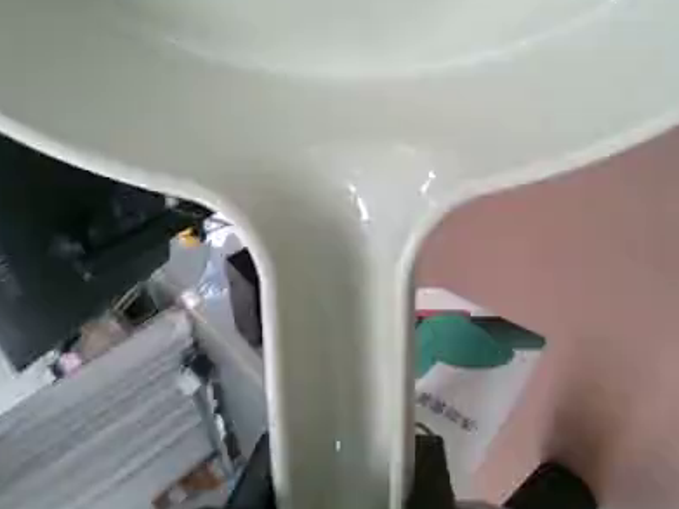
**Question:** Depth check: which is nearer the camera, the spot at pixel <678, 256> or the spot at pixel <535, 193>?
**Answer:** spot at pixel <678, 256>

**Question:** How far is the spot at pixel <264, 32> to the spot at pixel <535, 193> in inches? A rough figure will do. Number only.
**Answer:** 20

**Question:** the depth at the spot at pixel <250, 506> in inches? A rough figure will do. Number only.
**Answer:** 5

